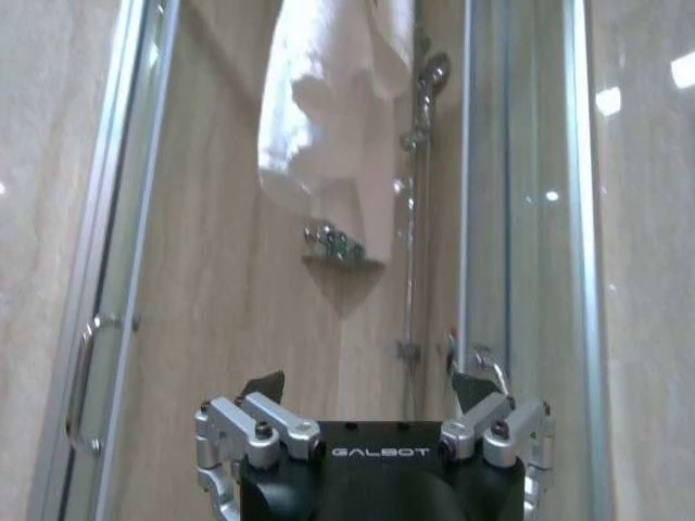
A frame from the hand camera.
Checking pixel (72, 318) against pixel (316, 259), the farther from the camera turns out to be pixel (316, 259).
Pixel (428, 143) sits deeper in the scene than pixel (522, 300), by 28.8 cm.
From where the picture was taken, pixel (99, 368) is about 52.8 cm away.
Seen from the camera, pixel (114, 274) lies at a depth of 86.0 cm.
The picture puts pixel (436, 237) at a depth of 107.3 cm.
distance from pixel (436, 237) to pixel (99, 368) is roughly 85.7 cm
